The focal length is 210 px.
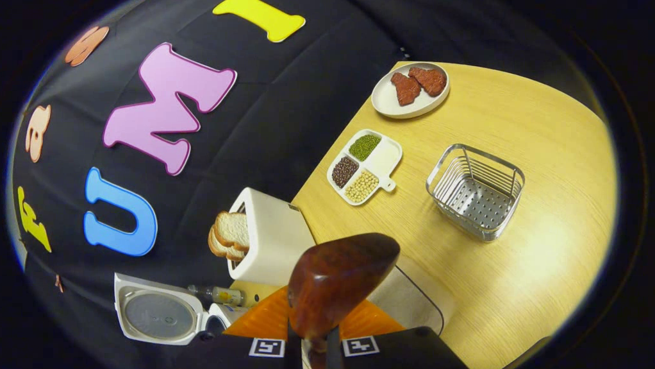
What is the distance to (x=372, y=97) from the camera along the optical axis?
0.45 m

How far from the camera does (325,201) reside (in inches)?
18.52

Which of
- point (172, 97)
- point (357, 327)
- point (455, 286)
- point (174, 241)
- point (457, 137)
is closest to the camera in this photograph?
point (357, 327)

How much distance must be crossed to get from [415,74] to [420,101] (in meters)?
0.10

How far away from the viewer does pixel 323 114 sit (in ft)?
2.05

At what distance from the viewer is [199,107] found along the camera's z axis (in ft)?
1.46

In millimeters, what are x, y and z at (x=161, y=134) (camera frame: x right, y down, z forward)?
(-450, -165, 414)

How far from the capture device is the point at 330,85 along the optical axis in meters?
0.60

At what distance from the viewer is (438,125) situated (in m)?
0.32

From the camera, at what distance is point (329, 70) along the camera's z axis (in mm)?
573

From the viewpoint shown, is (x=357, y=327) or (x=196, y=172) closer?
(x=357, y=327)

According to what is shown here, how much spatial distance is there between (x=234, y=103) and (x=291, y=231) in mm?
417

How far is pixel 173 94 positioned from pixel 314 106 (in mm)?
426

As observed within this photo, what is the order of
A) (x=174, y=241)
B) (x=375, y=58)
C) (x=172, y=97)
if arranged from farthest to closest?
(x=375, y=58) → (x=174, y=241) → (x=172, y=97)

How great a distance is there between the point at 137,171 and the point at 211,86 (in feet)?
1.15

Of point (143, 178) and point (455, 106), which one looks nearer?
point (455, 106)

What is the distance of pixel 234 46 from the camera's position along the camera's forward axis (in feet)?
1.36

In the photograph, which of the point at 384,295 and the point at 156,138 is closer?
the point at 384,295

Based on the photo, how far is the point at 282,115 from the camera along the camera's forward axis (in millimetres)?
567

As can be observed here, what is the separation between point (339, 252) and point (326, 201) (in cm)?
40.3

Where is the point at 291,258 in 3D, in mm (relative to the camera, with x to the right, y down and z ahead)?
(-62, 151, 344)

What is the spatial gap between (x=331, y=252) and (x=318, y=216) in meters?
0.40

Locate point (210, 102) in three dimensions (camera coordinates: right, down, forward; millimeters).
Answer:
(-310, -259, 454)
